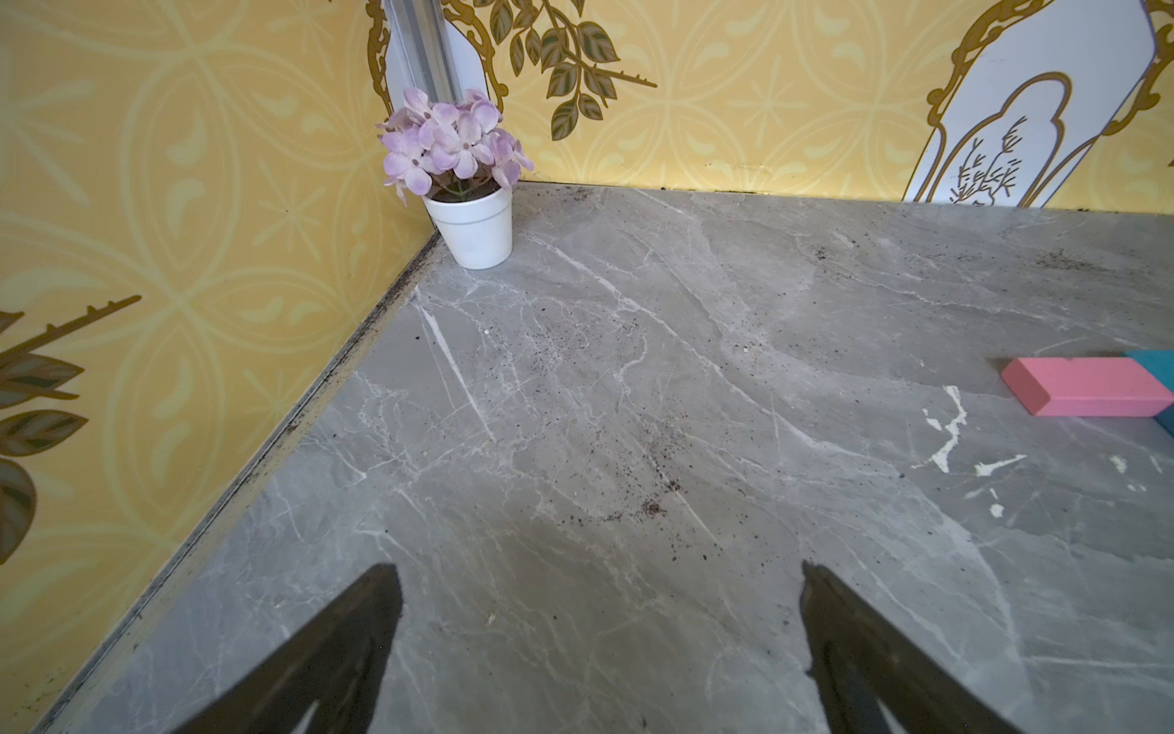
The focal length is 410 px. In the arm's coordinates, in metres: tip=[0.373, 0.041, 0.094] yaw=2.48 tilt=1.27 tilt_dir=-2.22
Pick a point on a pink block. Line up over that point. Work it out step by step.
Pink block: at (1070, 393)
Spot straight below the gripper: (601, 673)
Error right in the image ≈ 0.248 m
Error up in the image ≈ 0.105 m
Image right, in the arm's axes = (cos(yaw), sin(yaw)) = (cos(2.48), sin(2.48)) = (-0.789, 0.614)
Image up, in the arm's axes = (-sin(yaw), cos(yaw)) = (-0.614, -0.789)
Move = error right * image right + error up * image up = 0.248 * (-0.789, 0.614) + 0.105 * (-0.614, -0.789) = (-0.260, 0.069) m
Target = tip + move = (0.373, 0.041) + (-0.260, 0.069) = (0.113, 0.110) m
Length of the move = sqrt((-0.260)^2 + 0.069^2) = 0.269 m
Already lined up (within 0.02 m)? 0.269 >= 0.02, so no
